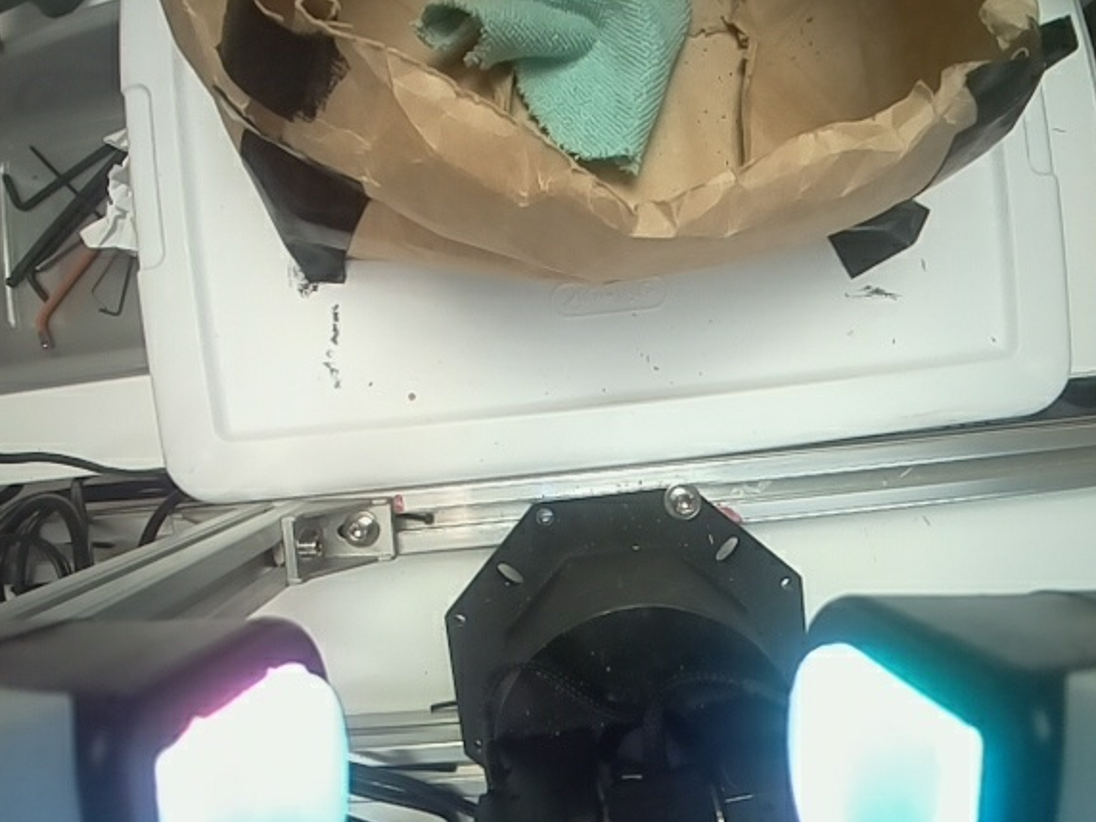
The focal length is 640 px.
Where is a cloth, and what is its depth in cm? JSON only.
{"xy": [583, 35], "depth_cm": 23.1}
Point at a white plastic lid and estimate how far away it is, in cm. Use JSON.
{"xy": [591, 378], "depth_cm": 27.4}
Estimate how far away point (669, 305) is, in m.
0.27
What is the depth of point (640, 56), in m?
0.23
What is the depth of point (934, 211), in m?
0.26
